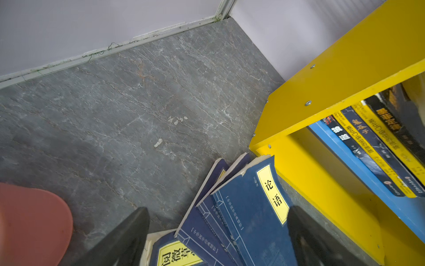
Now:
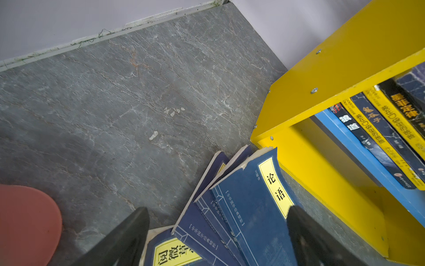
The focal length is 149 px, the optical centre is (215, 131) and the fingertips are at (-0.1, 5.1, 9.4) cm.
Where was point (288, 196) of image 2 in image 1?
[285, 203]
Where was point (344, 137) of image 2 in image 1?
[336, 147]
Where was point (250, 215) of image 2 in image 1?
[248, 219]
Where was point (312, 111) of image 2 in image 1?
[307, 122]
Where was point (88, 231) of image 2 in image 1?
[97, 233]
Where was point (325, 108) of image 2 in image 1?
[318, 119]
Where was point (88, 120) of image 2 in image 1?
[98, 128]
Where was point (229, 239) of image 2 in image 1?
[228, 242]
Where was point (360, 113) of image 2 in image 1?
[350, 125]
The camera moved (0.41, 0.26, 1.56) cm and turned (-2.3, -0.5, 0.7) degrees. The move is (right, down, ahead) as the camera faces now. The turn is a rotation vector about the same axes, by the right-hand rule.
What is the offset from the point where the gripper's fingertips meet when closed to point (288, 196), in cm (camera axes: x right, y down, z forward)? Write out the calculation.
Same point in image 1: (285, 203)
Lens distortion: small
Corrected for the turn = (285, 203) rotated by (2.3, 0.5, -0.7) degrees = (286, 195)
Shift in x = 286 - 288 = -2 px, too small to triangulate
Depth by eye ≈ 25.7 cm
Right of the camera ≈ 12.5 cm
Down from the camera ≈ 10.6 cm
From the fingertips = (right, down, depth) - fingertips = (12.5, 10.6, 25.7) - (-0.1, 5.1, 9.4) = (12.6, 5.5, 16.3) cm
Is that point where the fingertips would close? no
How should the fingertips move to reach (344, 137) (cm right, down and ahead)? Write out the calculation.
Same point in image 1: (336, 147)
Lens distortion: small
Corrected for the turn = (336, 147) rotated by (2.3, 0.5, -0.7) degrees = (338, 140)
Shift in x = 338 - 344 = -6 px, too small to triangulate
Depth by eye ≈ 21.6 cm
Right of the camera = (x - centre x) × depth / focal length = (344 - 215) × 21.6 / 149 = 18.7 cm
Down from the camera = (y - centre y) × depth / focal length = (137 - 131) × 21.6 / 149 = 0.9 cm
From the fingertips = (right, down, depth) - fingertips = (18.7, 0.9, 21.6) - (-0.1, 5.1, 9.4) = (18.8, -4.2, 12.2) cm
Is that point where the fingertips would close? no
